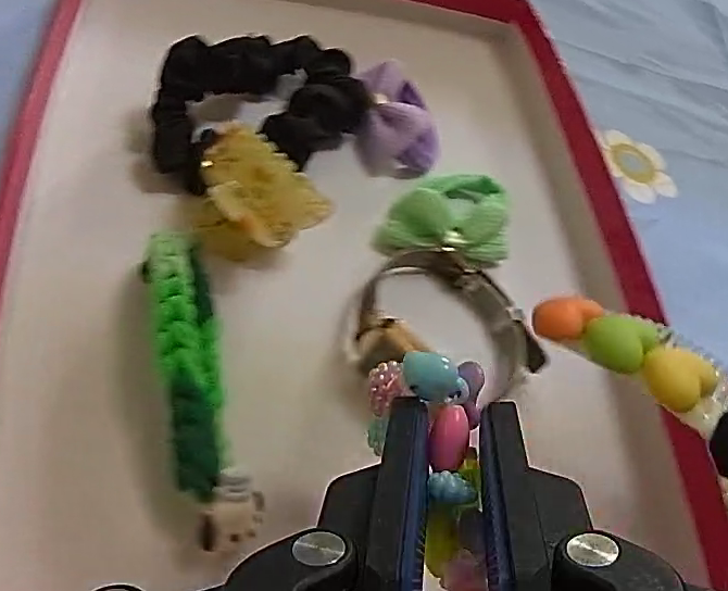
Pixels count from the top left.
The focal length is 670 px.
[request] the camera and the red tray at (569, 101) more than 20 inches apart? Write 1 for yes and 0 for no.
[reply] 0
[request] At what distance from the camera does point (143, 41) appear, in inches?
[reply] 9.7
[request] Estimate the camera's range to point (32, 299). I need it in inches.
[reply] 7.2
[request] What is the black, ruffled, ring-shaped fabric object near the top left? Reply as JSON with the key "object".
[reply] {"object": "scrunchie"}
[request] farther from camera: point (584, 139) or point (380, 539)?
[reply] point (584, 139)
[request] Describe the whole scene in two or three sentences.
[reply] A shallow tray with a pale inside and red edges sits on a light blue cloth with a flower pattern. It holds several small accessories, including fabric hair ties, a yellow translucent item, a green braided band and a looped strap. At the bottom, a black gripper is at a bunch of colorful beads, and another string of beads shows at the right edge.
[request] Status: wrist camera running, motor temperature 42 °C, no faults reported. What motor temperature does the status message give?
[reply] The motor temperature is 42 °C.
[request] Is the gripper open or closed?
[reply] Partly closed, around colorful beads
